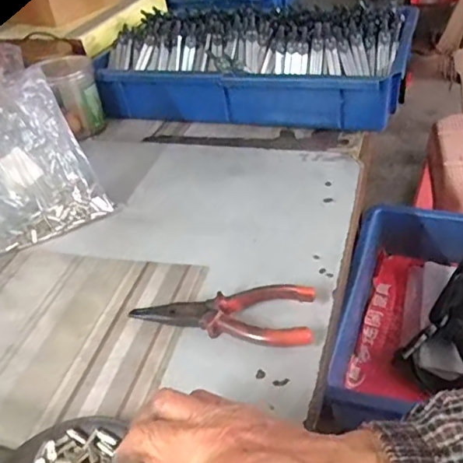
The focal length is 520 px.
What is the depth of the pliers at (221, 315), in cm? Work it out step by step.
Edge pixels: (129, 315), (315, 292)
Physical size across the line of sight ≈ 14.8 cm
Size in the image = √((315 − 129)² + (315 − 292)²) = 187 px
Depth = focal length × physical size / size in the image = 520 × 14.8 / 187 = 41.2 cm
